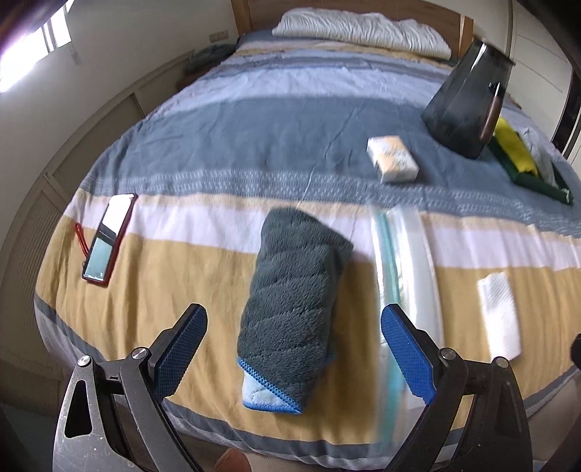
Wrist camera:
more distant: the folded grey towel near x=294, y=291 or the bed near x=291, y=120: the bed
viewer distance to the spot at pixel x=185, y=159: 33.0 cm
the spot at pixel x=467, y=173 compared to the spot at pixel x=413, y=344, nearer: the spot at pixel x=413, y=344
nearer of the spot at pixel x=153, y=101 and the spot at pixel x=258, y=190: the spot at pixel x=258, y=190
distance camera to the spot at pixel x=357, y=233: 22.7 cm
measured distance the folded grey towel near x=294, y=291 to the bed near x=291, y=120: 32.4 cm
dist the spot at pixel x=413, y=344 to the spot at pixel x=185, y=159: 39.1 cm
